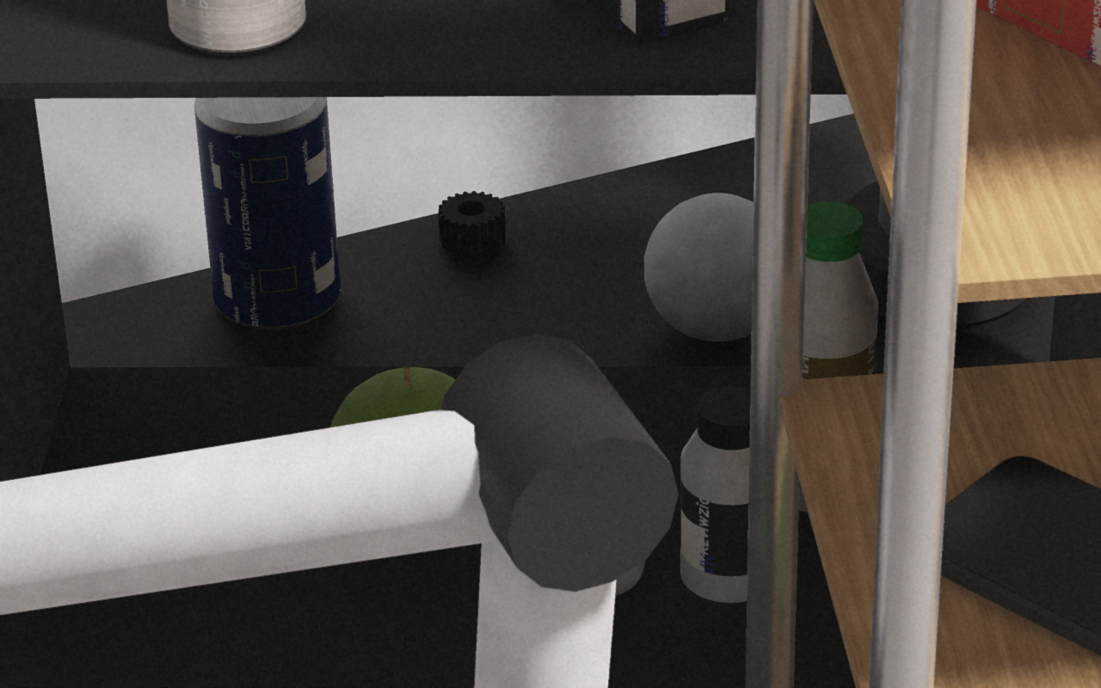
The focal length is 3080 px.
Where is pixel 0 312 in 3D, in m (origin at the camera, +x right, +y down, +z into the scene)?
(-0.246, -0.014, 1.379)

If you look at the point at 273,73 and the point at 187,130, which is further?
the point at 187,130

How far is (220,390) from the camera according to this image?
4.990ft

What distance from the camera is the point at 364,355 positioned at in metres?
1.556

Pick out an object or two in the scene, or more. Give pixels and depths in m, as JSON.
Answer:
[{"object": "ball", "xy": [704, 267], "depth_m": 1.511}, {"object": "gear", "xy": [471, 224], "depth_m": 1.619}]

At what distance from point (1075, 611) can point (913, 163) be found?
0.867 feet

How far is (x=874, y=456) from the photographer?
3.710ft

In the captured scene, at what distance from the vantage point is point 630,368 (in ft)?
5.017

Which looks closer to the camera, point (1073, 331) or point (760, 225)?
point (760, 225)

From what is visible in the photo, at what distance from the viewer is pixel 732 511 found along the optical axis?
1346 millimetres

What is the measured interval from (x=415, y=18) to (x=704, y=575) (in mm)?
309

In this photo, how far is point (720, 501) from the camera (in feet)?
4.410

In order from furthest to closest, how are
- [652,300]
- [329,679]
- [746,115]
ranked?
[746,115] > [652,300] > [329,679]

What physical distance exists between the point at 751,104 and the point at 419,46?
0.662 meters

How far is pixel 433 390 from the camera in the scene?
4.577ft

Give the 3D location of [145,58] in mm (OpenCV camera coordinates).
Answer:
(-155, -110, 1183)

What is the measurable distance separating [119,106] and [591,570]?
81.8 centimetres

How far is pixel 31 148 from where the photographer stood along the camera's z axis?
144.7 cm
